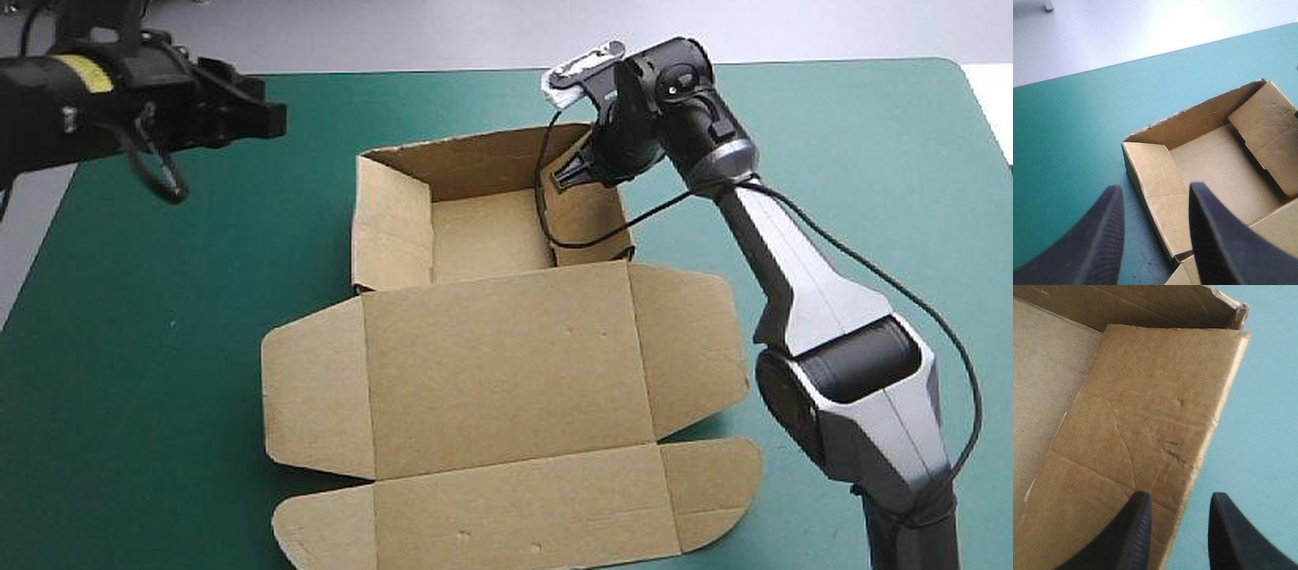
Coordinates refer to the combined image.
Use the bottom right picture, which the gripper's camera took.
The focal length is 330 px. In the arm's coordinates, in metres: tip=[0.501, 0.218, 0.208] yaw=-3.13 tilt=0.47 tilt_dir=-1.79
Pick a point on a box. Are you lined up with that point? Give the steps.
Box: pixel (1131, 451)
Going straight down, the gripper lands at: (1179, 515)
Offset right in the picture: about -0.020 m
Offset up in the picture: about 0.024 m
Picture right, in the arm's axes = (cos(yaw), sin(yaw)) = (cos(-3.13), sin(-3.13)) = (-1.000, -0.012)
Picture up, in the arm's axes = (-sin(yaw), cos(yaw)) = (0.012, -1.000)
Move = offset right * picture right + offset up * picture up = -0.020 * (-1.000, -0.012) + 0.024 * (0.012, -1.000) = (0.020, -0.024) m
Target = tip + move = (0.501, 0.218) + (0.020, -0.024) = (0.521, 0.194) m
Distance to move = sqrt(0.020^2 + (-0.024)^2) = 0.031 m
Lined up (within 0.02 m)? 0.031 >= 0.02, so no
